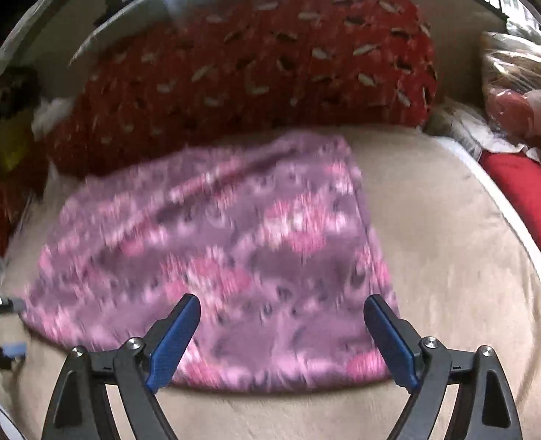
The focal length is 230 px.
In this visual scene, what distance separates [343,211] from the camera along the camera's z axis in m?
0.180

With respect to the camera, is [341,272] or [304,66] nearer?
[341,272]

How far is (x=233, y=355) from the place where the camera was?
122 millimetres

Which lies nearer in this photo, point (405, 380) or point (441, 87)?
point (405, 380)

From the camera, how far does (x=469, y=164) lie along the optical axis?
241 mm

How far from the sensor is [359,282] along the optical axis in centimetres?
14.7

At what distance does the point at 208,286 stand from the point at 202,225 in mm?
53

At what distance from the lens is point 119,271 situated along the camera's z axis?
181 millimetres

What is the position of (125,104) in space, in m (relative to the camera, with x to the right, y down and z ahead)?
(-0.312, -0.251, 0.365)

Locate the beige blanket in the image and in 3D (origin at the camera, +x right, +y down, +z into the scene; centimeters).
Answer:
(442,257), at (14.2, 3.0, 14.5)

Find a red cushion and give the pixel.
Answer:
(527, 199)

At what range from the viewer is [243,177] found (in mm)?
211

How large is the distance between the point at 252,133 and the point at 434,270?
334 millimetres

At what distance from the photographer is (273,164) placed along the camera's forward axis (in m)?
0.224

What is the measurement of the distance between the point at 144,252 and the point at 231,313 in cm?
10.5

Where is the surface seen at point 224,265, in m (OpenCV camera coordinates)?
(-0.036, 0.035, 0.172)

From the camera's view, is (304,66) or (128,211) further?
(304,66)

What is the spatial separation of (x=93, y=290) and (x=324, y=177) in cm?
25.6

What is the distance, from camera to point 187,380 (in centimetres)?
11.0
